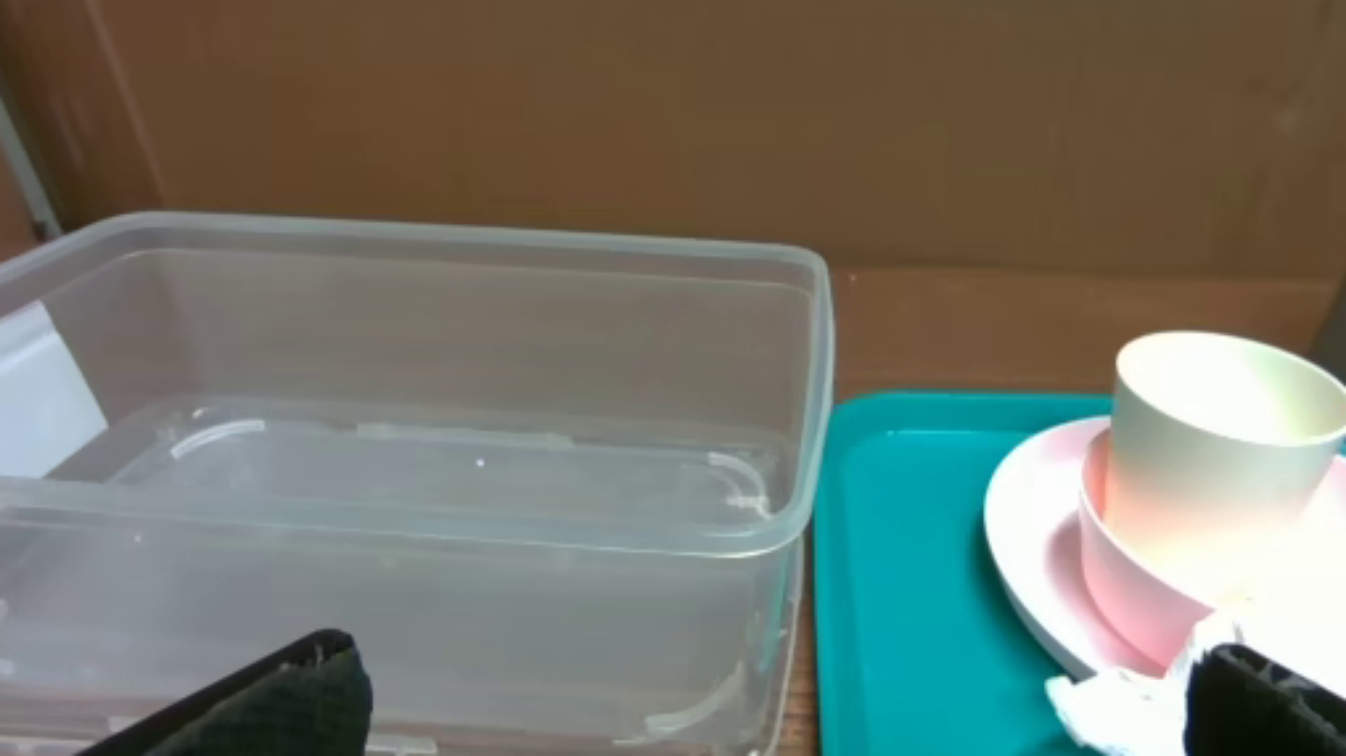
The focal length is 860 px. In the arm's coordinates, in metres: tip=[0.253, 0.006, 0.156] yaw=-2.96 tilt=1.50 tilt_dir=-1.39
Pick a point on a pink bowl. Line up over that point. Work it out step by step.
Pink bowl: pixel (1143, 577)
Spot straight below the gripper: below the picture
Offset right in the picture: about 0.120 m
Offset up in the picture: about 0.139 m
Picture right, in the arm's axes = (cos(yaw), sin(yaw)) = (cos(-2.96), sin(-2.96)) = (-0.984, -0.181)
Picture up, in the arm's axes = (-sin(yaw), cos(yaw)) = (0.181, -0.984)
Move = offset right * picture right + offset up * picture up = 0.120 * (-0.984, -0.181) + 0.139 * (0.181, -0.984) = (-0.093, -0.158) m
New position = tip + move = (0.253, 0.006) + (-0.093, -0.158) = (0.160, -0.152) m
Distance to move = sqrt((-0.093)^2 + (-0.158)^2) = 0.183 m
Lined up to begin with (within 0.02 m)? 0.183 >= 0.02, so no
